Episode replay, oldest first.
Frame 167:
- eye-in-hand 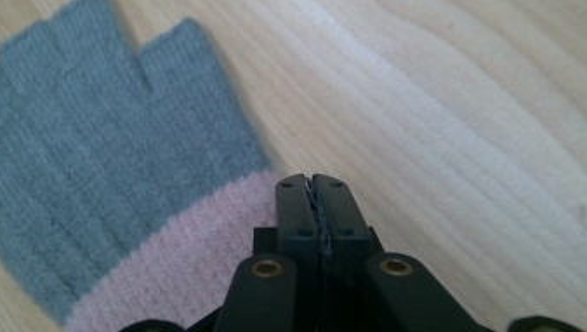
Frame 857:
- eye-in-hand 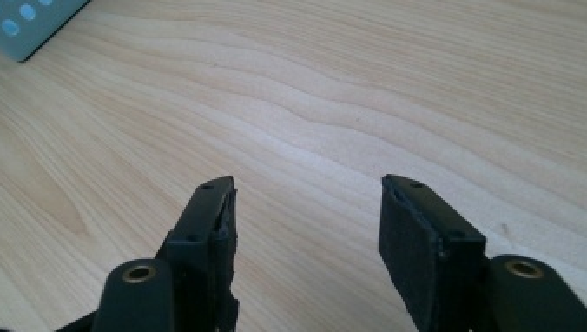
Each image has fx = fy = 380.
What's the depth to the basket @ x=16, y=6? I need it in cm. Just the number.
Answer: 23.5
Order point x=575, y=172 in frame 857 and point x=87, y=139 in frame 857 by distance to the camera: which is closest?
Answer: point x=575, y=172 in frame 857
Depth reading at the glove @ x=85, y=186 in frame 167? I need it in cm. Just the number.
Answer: 13.0
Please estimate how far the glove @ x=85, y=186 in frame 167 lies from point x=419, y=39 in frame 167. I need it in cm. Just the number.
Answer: 13.0
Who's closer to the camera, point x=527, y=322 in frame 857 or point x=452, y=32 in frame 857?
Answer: point x=527, y=322 in frame 857
